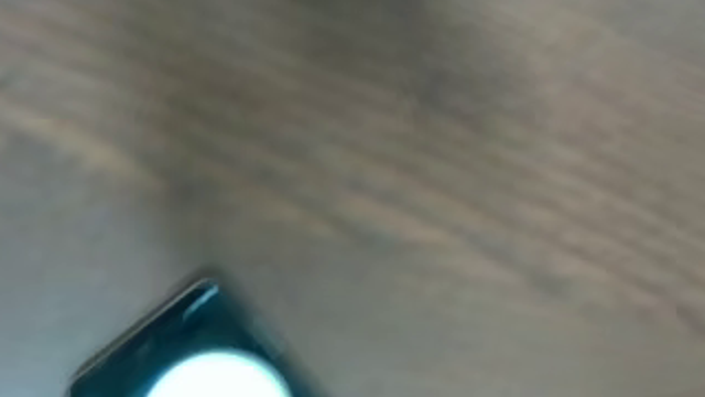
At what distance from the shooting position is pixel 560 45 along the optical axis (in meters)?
0.341

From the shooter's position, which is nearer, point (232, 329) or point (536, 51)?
point (232, 329)

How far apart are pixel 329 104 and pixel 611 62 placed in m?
0.144

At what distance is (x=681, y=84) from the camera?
0.355 meters

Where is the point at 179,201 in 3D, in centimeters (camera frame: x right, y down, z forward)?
(-6.7, 0.2, 28.8)

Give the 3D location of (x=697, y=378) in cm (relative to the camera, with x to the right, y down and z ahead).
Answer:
(16.6, 8.6, 33.0)

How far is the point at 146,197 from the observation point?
285mm

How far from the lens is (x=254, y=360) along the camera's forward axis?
27.7 centimetres

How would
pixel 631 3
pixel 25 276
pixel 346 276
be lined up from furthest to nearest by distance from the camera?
pixel 631 3, pixel 346 276, pixel 25 276

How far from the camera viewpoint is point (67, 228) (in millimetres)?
276

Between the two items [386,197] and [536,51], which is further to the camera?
[536,51]

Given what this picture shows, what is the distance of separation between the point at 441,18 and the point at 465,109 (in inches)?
1.69

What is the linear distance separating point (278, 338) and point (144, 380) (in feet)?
0.173

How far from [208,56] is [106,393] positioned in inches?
5.42

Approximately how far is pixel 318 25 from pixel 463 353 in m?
0.155

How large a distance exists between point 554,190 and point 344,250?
104 mm

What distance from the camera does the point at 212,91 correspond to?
298 millimetres

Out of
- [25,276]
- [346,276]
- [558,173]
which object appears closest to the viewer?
[25,276]

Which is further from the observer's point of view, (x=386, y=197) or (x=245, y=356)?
(x=386, y=197)

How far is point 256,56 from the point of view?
30.5cm

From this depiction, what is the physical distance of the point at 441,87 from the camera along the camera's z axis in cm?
32.3

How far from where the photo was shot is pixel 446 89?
1.059 feet

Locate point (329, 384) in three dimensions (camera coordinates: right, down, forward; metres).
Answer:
(-0.009, 0.076, 0.289)
